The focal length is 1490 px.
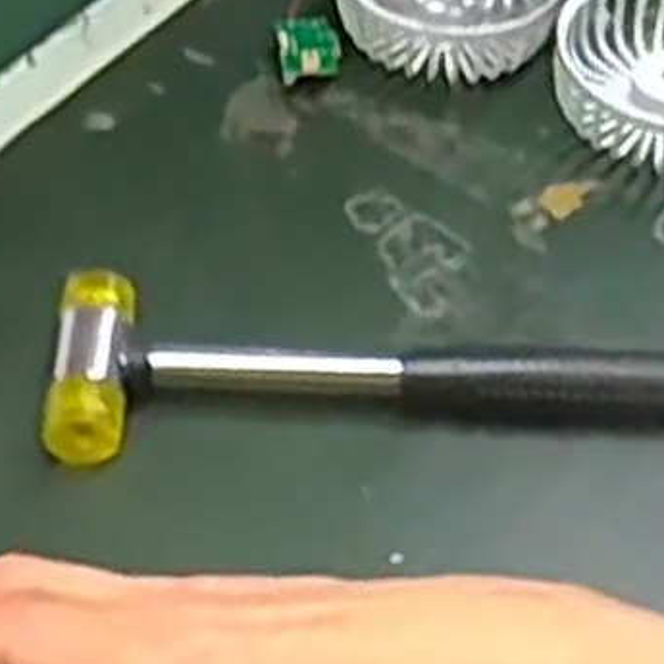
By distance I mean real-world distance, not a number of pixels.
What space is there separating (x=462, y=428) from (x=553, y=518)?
40 mm

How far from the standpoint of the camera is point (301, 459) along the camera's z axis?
0.469m

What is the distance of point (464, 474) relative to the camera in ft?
1.539

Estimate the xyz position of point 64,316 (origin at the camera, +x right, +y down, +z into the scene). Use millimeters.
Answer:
(-86, -5, 484)

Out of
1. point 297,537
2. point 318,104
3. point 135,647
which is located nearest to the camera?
point 135,647

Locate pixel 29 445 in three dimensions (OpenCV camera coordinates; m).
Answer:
(-0.095, 0.036, 0.471)

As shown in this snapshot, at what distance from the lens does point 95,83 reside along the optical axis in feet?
1.904

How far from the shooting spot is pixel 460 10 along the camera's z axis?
577 mm

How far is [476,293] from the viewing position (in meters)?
0.519

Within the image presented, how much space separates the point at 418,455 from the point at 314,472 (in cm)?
3.3

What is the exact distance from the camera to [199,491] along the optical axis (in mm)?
464

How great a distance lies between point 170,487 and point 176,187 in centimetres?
12.9

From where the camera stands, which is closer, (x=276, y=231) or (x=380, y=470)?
(x=380, y=470)

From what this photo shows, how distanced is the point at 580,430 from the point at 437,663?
0.510 ft

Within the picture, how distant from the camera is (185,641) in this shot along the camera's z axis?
342mm

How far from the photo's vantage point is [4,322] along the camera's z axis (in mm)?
501

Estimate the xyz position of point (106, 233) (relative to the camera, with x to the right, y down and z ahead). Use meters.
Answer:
(-0.079, -0.034, 0.526)

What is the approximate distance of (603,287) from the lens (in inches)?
20.55

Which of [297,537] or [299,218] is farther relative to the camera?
[299,218]

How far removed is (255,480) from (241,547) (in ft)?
0.071

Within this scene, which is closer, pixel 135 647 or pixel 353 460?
pixel 135 647

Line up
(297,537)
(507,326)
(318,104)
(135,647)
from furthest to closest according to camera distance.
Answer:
(318,104) > (507,326) > (297,537) > (135,647)

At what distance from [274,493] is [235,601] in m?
0.110
